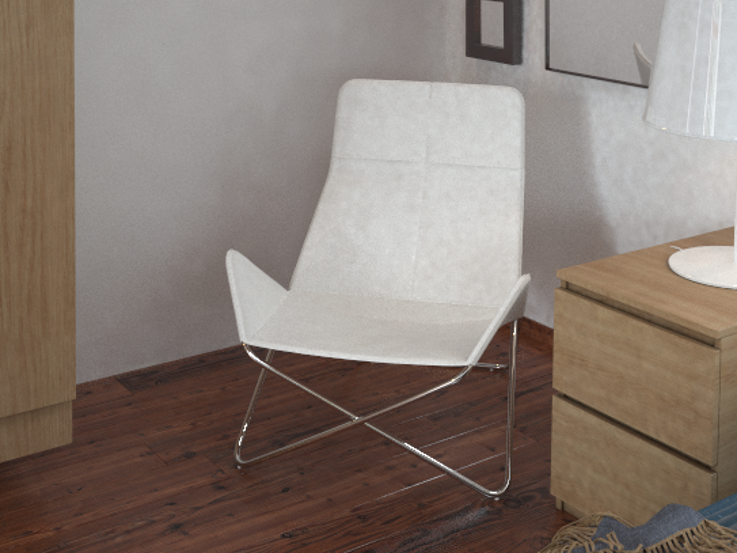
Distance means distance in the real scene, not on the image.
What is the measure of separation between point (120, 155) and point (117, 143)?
0.03 m

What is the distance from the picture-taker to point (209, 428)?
3082mm

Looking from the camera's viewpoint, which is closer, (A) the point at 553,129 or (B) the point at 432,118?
(B) the point at 432,118

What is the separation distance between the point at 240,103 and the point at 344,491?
115cm

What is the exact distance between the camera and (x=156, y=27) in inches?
125

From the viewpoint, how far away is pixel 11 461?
9.64 ft

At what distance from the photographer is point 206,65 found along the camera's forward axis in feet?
10.8

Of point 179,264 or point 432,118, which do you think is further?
point 179,264

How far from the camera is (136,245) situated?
3322 mm

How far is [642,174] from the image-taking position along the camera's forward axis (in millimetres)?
3130

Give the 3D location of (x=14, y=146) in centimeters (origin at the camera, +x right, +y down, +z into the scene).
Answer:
(-71, -26, 245)

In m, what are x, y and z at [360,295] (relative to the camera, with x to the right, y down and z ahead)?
(-0.02, 0.04, 3.10)

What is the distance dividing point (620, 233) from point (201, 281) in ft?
3.85

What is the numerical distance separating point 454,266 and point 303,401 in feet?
1.72

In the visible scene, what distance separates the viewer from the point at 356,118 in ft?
10.3

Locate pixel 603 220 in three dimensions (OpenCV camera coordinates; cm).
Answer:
(64, -15, 329)

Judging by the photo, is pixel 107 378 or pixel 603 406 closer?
pixel 603 406

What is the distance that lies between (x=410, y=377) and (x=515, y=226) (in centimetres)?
58

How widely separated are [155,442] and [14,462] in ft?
1.02

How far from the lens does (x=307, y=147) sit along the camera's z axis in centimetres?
354

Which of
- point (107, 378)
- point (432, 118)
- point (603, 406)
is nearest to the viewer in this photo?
point (603, 406)

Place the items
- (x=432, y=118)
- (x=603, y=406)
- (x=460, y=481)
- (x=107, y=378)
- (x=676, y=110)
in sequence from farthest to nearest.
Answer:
(x=107, y=378) > (x=432, y=118) > (x=460, y=481) > (x=603, y=406) > (x=676, y=110)

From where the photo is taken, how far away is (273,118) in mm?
3450
